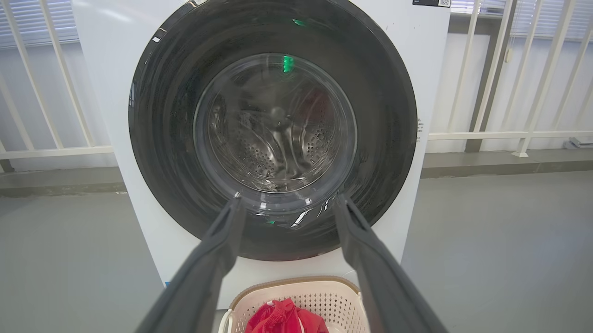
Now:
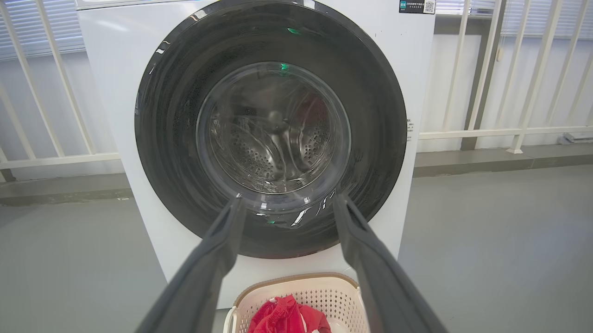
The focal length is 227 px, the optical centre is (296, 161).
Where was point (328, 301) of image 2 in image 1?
[327, 305]
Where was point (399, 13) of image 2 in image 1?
[413, 5]
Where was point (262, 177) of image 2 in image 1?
[262, 175]
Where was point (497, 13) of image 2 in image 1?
[508, 12]
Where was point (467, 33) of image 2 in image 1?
[476, 32]
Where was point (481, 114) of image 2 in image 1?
[487, 115]
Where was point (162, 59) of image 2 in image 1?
[159, 48]
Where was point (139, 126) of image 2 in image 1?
[133, 119]
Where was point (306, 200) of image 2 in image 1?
[308, 201]
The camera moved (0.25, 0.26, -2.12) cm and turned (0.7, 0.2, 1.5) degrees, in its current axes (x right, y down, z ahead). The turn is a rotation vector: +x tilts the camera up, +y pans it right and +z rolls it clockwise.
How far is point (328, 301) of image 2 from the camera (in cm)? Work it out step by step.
Match in image 1: (327, 305)
Lens distortion: small
Without the rotation = (327, 305) rotated by (-0.7, -0.2, -1.5) degrees = (330, 308)
Shift in y = 308 - 301 = 7 px, too small to triangulate
Depth ≈ 53.8 cm
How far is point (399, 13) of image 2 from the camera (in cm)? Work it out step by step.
Match in image 1: (413, 5)
Lens distortion: small
Without the rotation = (413, 5) rotated by (-0.7, -0.2, -1.5) degrees = (407, 6)
Shift in x = 407 - 399 = 8 px, too small to triangulate
Depth ≈ 36.4 cm
